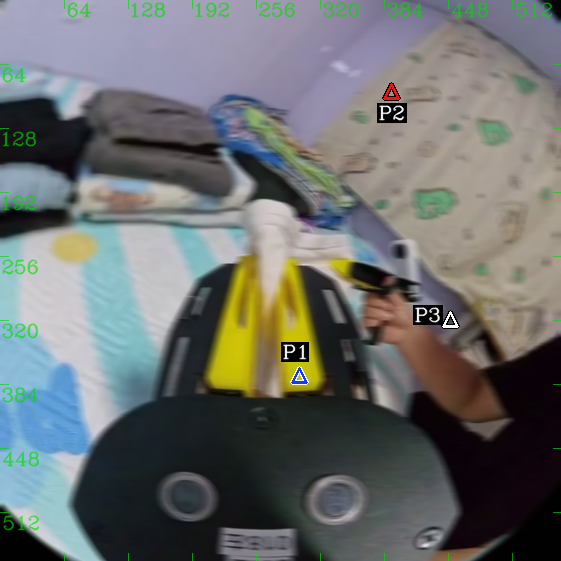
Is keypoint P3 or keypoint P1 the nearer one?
Keypoint P1 is closest.
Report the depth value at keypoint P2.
It's 112.8cm away.
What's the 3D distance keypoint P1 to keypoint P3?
About 182.5cm, straight-line.
